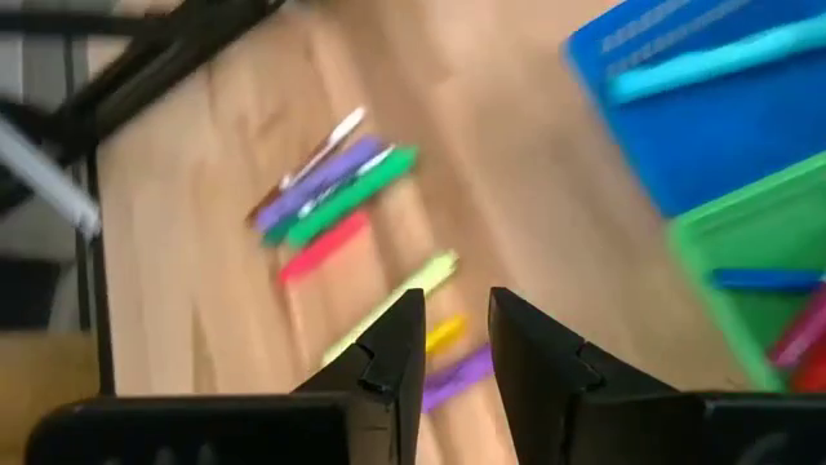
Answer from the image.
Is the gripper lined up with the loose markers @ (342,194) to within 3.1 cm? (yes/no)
No.
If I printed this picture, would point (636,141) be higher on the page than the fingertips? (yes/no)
Yes.
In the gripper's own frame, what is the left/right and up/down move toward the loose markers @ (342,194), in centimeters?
left 7.0, down 2.9
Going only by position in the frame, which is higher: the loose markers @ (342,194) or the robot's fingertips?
The loose markers @ (342,194).
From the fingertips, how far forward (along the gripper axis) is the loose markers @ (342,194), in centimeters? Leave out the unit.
21.6
